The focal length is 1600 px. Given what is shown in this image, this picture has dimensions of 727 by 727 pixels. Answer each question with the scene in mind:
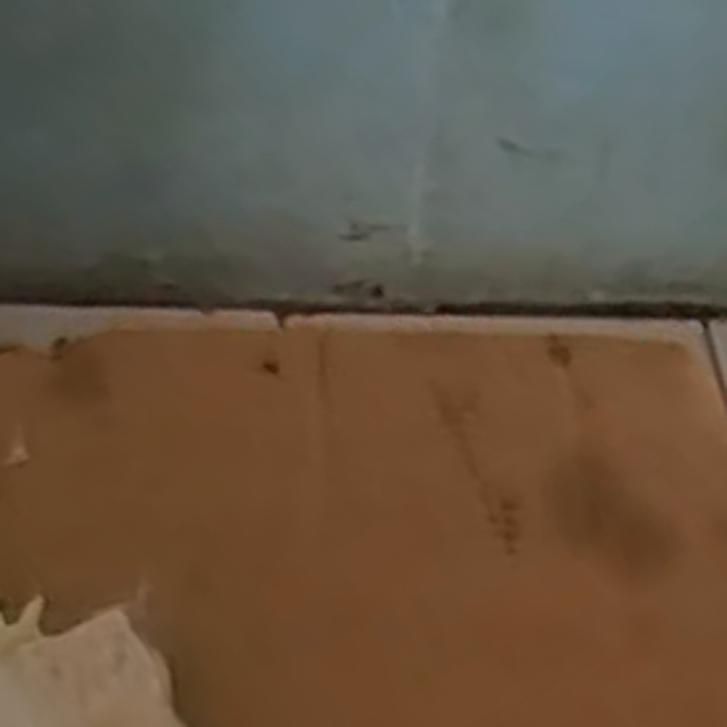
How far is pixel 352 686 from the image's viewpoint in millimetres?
471

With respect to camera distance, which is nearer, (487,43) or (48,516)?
(48,516)

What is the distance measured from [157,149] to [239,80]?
91 millimetres

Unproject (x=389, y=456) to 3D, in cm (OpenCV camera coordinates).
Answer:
(0.9, 3.1, 53.1)

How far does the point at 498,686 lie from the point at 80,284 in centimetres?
104.9

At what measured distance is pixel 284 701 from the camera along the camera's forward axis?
1.534ft

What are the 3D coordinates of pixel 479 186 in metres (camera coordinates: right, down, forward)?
(0.103, -0.157, 1.419)

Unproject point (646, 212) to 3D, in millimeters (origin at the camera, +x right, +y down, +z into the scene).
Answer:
(252, -134, 1423)

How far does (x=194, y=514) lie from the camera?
51.6 centimetres

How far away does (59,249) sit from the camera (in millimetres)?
1399

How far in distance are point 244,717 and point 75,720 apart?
55mm

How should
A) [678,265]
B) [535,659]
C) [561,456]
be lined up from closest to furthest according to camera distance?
[535,659]
[561,456]
[678,265]

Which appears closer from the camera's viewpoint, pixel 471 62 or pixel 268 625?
pixel 268 625

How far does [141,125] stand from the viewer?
1.323 m

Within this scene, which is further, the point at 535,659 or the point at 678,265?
the point at 678,265

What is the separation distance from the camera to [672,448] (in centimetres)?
53.3

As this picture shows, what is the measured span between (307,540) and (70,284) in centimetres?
99.0

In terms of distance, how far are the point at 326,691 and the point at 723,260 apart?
41.93 inches

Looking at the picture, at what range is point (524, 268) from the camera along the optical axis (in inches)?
58.67

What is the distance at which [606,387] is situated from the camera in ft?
1.822

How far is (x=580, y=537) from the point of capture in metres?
0.508

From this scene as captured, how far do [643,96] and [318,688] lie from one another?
3.139 feet

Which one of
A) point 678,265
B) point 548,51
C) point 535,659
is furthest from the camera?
point 678,265
